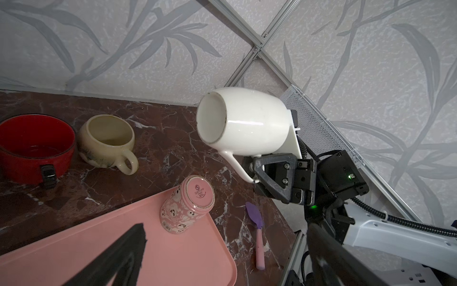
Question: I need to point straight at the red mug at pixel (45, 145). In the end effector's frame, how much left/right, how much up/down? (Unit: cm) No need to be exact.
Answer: left: 36 cm and down: 6 cm

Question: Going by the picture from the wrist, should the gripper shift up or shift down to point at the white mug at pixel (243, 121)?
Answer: up

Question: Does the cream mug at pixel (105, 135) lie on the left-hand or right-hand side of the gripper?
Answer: left

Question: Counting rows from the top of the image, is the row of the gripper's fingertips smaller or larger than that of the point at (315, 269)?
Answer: smaller

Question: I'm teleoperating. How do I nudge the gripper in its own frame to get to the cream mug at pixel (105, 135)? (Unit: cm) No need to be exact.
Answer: left: 29 cm, down: 7 cm and forward: 28 cm

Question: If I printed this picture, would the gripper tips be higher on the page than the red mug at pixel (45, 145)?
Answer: no

